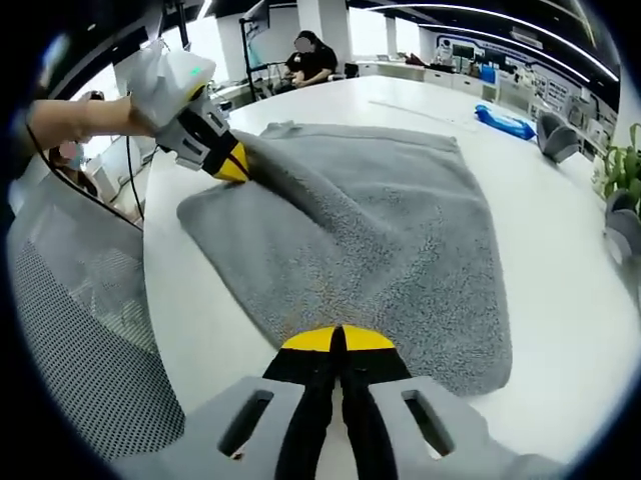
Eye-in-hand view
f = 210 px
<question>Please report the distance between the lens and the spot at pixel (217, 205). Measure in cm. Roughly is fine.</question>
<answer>~22 cm</answer>
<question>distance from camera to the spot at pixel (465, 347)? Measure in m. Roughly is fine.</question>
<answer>~0.10 m</answer>
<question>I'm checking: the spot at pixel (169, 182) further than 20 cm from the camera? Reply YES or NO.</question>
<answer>YES</answer>
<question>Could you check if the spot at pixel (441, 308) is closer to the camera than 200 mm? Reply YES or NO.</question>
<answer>YES</answer>
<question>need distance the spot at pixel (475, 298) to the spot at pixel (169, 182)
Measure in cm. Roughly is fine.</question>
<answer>~46 cm</answer>
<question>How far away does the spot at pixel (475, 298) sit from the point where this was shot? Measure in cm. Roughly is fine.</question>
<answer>~12 cm</answer>
